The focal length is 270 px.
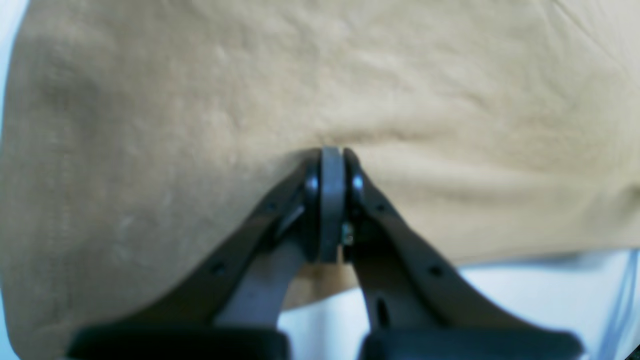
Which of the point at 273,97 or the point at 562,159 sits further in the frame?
the point at 562,159

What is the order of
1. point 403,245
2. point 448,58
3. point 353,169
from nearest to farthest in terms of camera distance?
point 403,245 < point 353,169 < point 448,58

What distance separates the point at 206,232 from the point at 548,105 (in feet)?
0.739

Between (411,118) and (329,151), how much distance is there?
6.5cm

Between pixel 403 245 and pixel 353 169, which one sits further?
pixel 353 169

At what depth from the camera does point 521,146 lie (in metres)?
0.178

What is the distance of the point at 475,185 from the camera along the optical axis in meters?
0.162

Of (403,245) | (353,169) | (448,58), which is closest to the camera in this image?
(403,245)

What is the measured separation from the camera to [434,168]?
0.507 ft

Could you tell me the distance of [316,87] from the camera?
13.2cm

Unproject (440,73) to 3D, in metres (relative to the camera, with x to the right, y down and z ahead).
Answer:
(0.065, -0.061, 0.152)

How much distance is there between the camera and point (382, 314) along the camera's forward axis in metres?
0.079

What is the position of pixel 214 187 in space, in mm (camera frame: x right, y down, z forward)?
(-49, 2, 121)

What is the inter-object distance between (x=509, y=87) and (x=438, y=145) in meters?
0.065

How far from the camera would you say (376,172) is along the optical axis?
145 mm

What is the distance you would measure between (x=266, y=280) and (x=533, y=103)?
0.659 ft

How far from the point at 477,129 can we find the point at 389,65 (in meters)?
0.070

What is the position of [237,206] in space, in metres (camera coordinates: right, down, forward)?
(-0.041, 0.011, 0.125)

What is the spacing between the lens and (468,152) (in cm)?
16.4

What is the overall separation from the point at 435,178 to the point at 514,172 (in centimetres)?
6.2

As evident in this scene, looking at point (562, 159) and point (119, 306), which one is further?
point (562, 159)

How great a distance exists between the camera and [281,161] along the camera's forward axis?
0.432 feet

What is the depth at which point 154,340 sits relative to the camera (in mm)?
40
